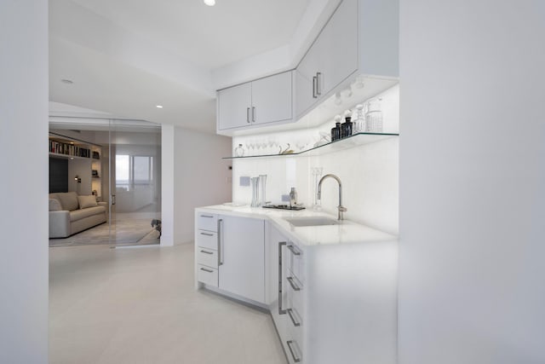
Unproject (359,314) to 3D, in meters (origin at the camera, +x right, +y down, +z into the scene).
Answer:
(0.46, 0.70, 1.25)

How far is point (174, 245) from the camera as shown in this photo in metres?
4.64

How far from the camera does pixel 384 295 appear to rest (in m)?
1.28

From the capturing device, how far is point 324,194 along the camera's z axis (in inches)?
98.1

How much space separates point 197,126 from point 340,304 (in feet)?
14.5

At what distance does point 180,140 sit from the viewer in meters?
4.84

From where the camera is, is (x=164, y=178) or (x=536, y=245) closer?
(x=536, y=245)

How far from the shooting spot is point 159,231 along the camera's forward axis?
4.75 metres

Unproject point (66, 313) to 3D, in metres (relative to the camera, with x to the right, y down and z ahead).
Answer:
(-1.93, 1.23, 2.21)

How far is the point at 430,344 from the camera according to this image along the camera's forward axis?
106 centimetres

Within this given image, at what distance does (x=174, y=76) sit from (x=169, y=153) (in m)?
2.40

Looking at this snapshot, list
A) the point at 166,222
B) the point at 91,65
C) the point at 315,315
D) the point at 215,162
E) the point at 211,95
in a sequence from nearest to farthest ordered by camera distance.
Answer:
the point at 315,315 < the point at 91,65 < the point at 211,95 < the point at 166,222 < the point at 215,162

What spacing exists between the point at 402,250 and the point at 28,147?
5.79 feet

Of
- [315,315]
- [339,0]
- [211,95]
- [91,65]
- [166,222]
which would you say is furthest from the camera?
[166,222]

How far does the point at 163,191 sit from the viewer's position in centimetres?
470

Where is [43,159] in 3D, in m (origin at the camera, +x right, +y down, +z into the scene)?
(-0.99, -0.10, 1.02)

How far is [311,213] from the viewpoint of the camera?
7.68 ft

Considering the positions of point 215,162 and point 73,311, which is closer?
point 73,311

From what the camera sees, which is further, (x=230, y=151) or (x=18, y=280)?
(x=230, y=151)

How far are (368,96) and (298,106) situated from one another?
772 millimetres

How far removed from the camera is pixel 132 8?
1.90 m

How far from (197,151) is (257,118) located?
296 cm

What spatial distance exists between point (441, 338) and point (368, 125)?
1.17m
